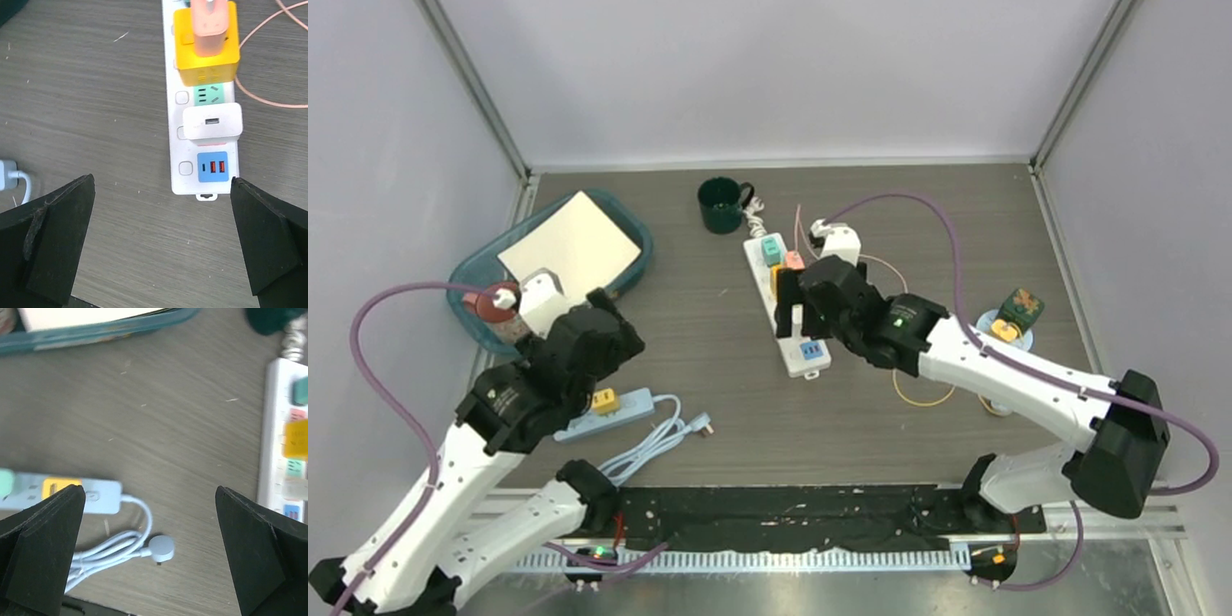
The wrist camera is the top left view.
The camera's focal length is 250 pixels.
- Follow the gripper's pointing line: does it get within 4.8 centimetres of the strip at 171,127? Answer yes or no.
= No
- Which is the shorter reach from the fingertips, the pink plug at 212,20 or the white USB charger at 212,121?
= white USB charger
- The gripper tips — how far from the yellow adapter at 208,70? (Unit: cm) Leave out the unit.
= 14.5
